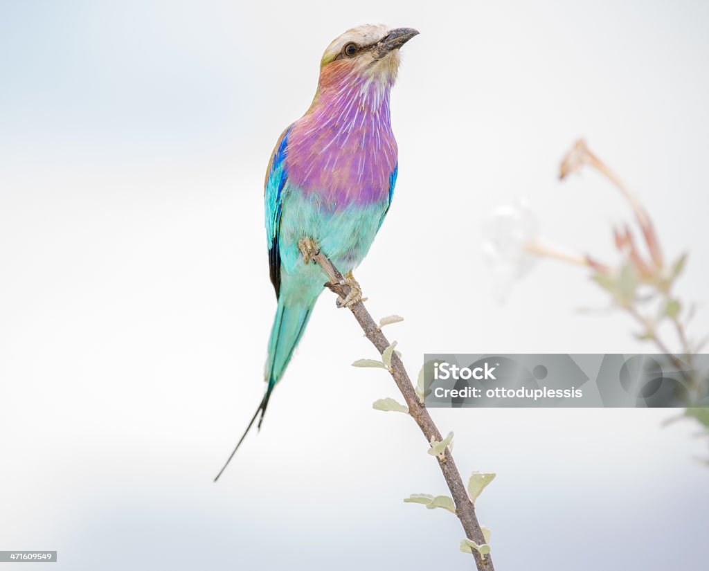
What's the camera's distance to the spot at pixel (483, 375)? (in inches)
25.5
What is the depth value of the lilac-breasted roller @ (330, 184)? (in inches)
24.9
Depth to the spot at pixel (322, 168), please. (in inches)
25.0
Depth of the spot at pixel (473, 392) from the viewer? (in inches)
25.2
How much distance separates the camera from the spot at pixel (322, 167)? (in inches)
25.0
